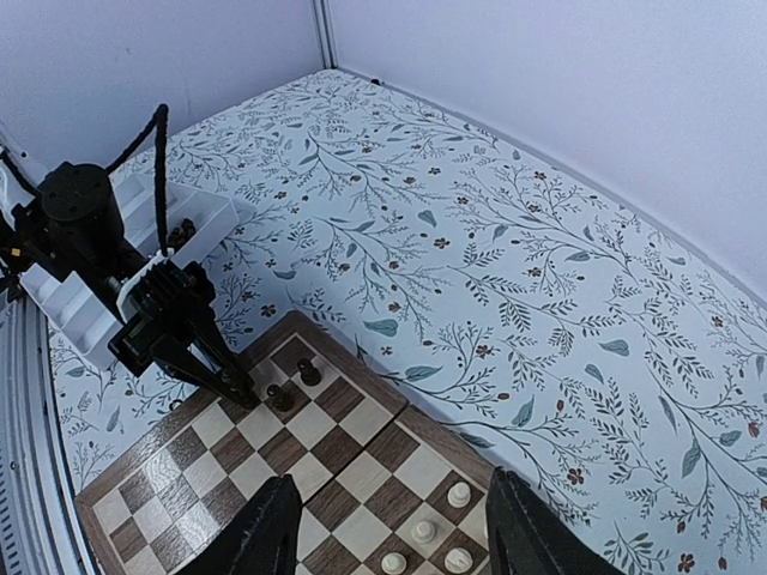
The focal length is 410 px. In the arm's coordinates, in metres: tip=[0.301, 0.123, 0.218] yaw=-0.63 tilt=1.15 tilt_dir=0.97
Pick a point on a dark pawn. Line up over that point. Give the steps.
Dark pawn: pixel (309, 374)
Going straight down, the gripper lands at: (410, 545)
Gap right in the picture ≈ -0.073 m
Gap up in the picture ≈ 0.130 m
Picture right, in the arm's axes = (cos(yaw), sin(yaw)) = (cos(-0.63), sin(-0.63)) = (0.808, -0.589)
Picture up, in the arm's axes = (-sin(yaw), cos(yaw)) = (0.589, 0.808)
Move = gap right × picture right + gap up × picture up = -0.073 × (0.808, -0.589) + 0.130 × (0.589, 0.808) = (0.018, 0.148) m
New position = tip + move = (0.301, 0.123) + (0.018, 0.148) = (0.319, 0.271) m
Length of the move = √(0.018² + 0.148²) = 0.149 m
Lined up already (within 0.02 m)? 0.149 ≥ 0.02, so no
